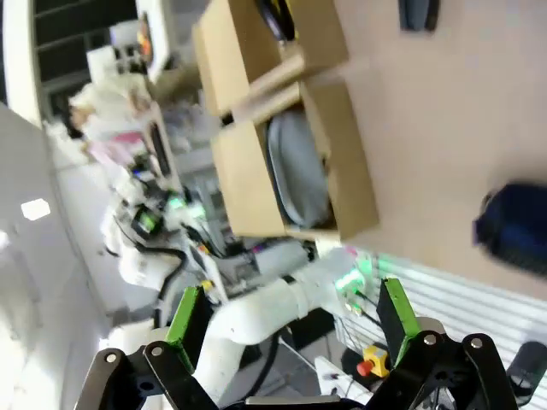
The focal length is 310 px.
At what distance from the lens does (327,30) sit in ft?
1.336

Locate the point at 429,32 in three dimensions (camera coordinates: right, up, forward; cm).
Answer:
(18.3, 21.1, 29.0)

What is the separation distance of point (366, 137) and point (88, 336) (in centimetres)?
440.2

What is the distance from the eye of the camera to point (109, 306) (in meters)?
5.005

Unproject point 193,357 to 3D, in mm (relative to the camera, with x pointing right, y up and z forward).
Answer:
(-31, -57, 110)

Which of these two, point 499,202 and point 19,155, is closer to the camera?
point 499,202

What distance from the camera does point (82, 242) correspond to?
4.784 meters

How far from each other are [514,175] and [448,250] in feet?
0.501

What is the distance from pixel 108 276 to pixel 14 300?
124.41 inches

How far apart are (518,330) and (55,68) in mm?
6032

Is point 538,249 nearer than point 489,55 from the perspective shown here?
Yes

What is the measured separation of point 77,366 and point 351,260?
338.4 centimetres

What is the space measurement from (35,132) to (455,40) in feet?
18.491

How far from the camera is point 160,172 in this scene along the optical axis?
7.902 feet

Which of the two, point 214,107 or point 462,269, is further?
point 214,107

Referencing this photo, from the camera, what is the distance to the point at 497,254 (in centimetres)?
23.9

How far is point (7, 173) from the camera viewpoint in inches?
100.75

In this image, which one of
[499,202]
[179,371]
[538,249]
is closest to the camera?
[179,371]

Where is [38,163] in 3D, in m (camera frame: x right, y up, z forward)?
(-3.625, 0.739, 3.783)

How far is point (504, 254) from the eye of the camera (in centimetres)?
23.0

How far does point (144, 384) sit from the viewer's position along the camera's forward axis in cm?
9.5

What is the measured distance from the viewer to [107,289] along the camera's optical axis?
498.4cm

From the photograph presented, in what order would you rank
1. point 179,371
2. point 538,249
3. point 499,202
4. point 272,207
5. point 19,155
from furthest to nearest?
point 19,155, point 272,207, point 499,202, point 538,249, point 179,371
